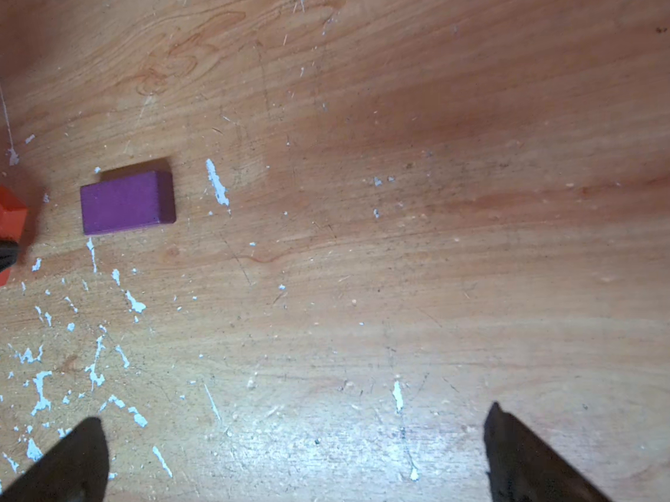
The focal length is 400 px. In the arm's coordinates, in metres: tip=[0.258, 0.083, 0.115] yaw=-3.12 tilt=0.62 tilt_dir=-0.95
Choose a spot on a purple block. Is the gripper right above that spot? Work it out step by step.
Purple block: at (126, 203)
Going straight down, the gripper lands at: (379, 333)
Offset right in the image: about -0.145 m
Offset up in the image: about 0.059 m
Image right, in the arm's axes = (cos(yaw), sin(yaw)) = (cos(-3.12), sin(-3.12)) = (-1.000, -0.022)
Image up, in the arm's axes = (-sin(yaw), cos(yaw)) = (0.022, -1.000)
Move = offset right * image right + offset up * image up = -0.145 * (-1.000, -0.022) + 0.059 * (0.022, -1.000) = (0.146, -0.056) m
Target = tip + move = (0.258, 0.083) + (0.146, -0.056) = (0.404, 0.027) m
Distance to move = sqrt(0.146^2 + (-0.056)^2) = 0.156 m
Lined up (within 0.02 m)? 0.156 >= 0.02, so no
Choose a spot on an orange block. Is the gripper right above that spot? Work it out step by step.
Orange block: at (0, 211)
Going straight down, the gripper lands at: (379, 333)
Offset right in the image: about -0.249 m
Offset up in the image: about 0.055 m
Image right, in the arm's axes = (cos(yaw), sin(yaw)) = (cos(-3.12), sin(-3.12)) = (-1.000, -0.022)
Image up, in the arm's axes = (-sin(yaw), cos(yaw)) = (0.022, -1.000)
Move = offset right * image right + offset up * image up = -0.249 * (-1.000, -0.022) + 0.055 * (0.022, -1.000) = (0.250, -0.050) m
Target = tip + move = (0.258, 0.083) + (0.250, -0.050) = (0.508, 0.033) m
Distance to move = sqrt(0.250^2 + (-0.050)^2) = 0.255 m
Lined up (within 0.02 m)? 0.255 >= 0.02, so no
